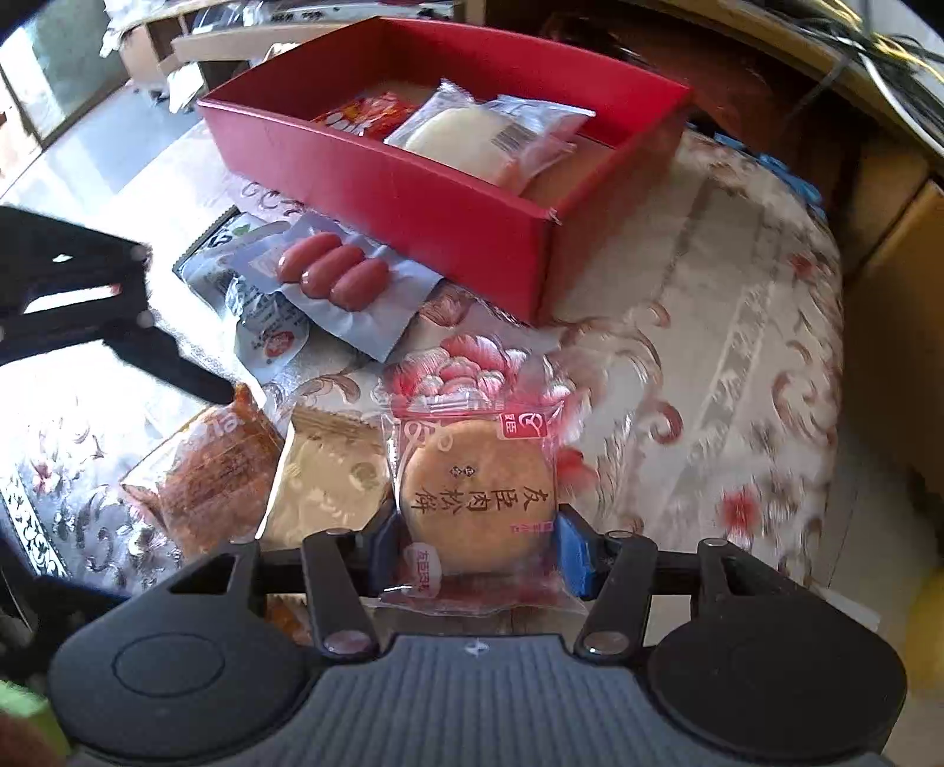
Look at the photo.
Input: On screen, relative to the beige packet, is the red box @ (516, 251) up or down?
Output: Up.
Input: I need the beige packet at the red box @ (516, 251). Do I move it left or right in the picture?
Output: Right.
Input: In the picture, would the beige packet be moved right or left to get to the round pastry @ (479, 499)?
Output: Right.
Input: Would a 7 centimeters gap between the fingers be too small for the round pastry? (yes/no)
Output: No.
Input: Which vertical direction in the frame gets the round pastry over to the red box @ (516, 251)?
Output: Up.
